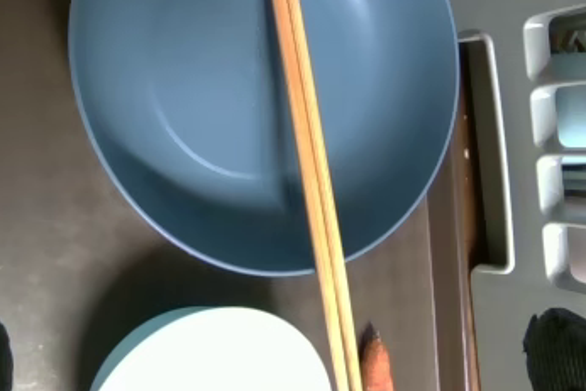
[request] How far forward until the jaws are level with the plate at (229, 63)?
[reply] 8.2 in
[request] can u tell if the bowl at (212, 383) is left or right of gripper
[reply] left
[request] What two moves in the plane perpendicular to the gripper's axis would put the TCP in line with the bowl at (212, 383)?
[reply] 1.0 in left, 6.1 in down
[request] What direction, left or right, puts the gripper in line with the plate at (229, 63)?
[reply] left
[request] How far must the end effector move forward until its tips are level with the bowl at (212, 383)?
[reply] 4.8 in
